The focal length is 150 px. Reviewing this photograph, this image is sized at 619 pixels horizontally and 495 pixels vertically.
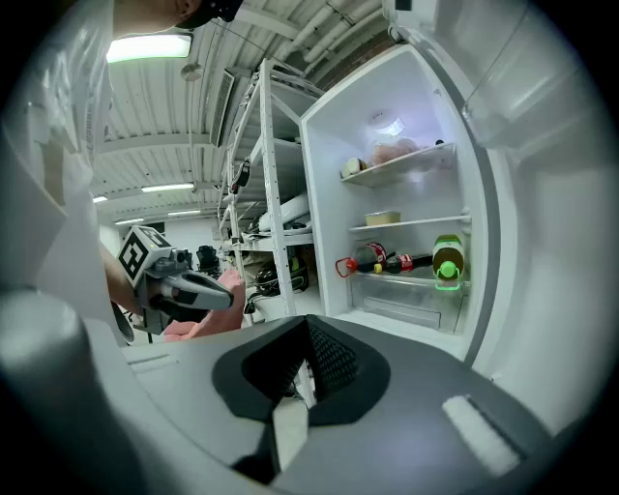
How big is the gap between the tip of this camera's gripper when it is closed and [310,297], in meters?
0.931

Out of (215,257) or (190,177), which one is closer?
(190,177)

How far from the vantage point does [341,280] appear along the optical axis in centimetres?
53.5

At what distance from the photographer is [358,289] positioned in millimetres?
525

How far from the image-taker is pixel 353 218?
0.593m

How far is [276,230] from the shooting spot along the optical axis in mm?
487

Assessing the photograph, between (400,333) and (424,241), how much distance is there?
420 millimetres

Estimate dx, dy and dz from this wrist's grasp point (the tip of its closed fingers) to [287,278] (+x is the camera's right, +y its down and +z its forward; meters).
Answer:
(-0.067, 0.069, 0.402)

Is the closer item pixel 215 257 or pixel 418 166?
pixel 418 166

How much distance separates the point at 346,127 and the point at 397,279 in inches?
23.76

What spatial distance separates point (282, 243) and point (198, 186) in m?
4.127

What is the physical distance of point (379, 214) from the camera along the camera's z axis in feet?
1.573

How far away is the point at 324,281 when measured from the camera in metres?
0.497

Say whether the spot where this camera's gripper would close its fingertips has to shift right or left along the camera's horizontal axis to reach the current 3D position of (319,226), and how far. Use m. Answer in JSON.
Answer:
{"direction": "right", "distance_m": 0.044}

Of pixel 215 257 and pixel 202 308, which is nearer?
pixel 202 308

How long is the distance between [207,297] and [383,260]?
1.833ft

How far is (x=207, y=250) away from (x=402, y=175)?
475.6 cm

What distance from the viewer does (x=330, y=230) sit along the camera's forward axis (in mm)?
508

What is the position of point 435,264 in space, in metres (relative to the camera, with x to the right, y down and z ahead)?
(0.347, 0.054, 0.322)

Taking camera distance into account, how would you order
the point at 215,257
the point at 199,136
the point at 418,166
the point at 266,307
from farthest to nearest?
the point at 215,257
the point at 199,136
the point at 266,307
the point at 418,166

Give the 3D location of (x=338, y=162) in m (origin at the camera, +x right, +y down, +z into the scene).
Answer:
(0.122, -0.336, 0.547)

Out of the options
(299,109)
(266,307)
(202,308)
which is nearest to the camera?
(202,308)

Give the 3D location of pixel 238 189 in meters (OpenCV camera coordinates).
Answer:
(-0.475, -0.372, 0.904)

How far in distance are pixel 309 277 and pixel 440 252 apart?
1019 mm

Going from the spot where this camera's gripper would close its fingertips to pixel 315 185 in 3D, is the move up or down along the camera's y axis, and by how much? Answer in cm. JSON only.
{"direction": "up", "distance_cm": 25.6}

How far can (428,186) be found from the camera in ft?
1.641

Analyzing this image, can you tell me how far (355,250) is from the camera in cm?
58.6
